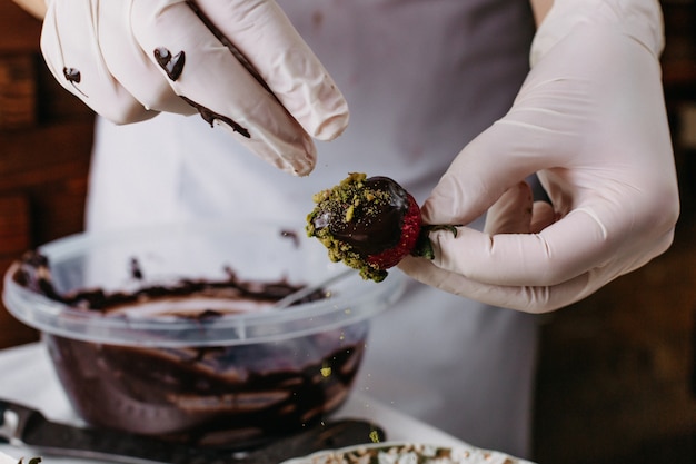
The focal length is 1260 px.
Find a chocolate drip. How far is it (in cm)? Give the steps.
Location: (215, 116)
Opposite edges: (180, 96), (250, 136)
Apparent size = sqrt((250 - 180)^2 + (136 - 96)^2) = 81 px
True size ≈ 3.1 cm
Distance from the camera = focal length * true size / apparent size = 1260 * 3.1 / 81 = 48.2 cm
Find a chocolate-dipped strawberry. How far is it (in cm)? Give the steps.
Location: (368, 224)
Opposite edges: (315, 207), (429, 244)
Apparent size = sqrt((429 - 315)^2 + (244 - 207)^2) = 120 px
True size ≈ 4.5 cm
Distance from the camera = focal length * true size / apparent size = 1260 * 4.5 / 120 = 47.2 cm
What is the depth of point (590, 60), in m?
0.529
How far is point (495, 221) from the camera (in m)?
0.548
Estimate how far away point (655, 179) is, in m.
0.518
